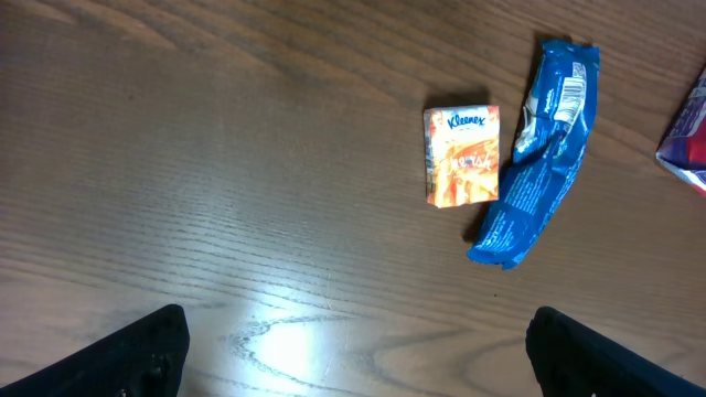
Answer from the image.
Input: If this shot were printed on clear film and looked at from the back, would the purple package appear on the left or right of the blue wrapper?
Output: left
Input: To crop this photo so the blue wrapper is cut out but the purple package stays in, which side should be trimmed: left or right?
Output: left
